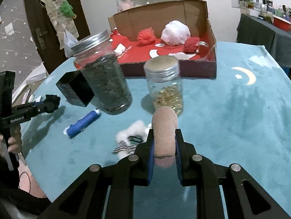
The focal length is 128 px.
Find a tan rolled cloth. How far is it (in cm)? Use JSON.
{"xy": [164, 131], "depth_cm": 9.9}
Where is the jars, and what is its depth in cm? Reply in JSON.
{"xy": [102, 76], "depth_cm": 15.5}
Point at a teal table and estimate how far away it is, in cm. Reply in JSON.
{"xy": [257, 113], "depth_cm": 15.5}
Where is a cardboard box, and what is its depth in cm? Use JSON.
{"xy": [198, 69], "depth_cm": 21.7}
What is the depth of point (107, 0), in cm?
101.8
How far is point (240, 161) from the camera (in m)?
0.115
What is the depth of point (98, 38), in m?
0.124
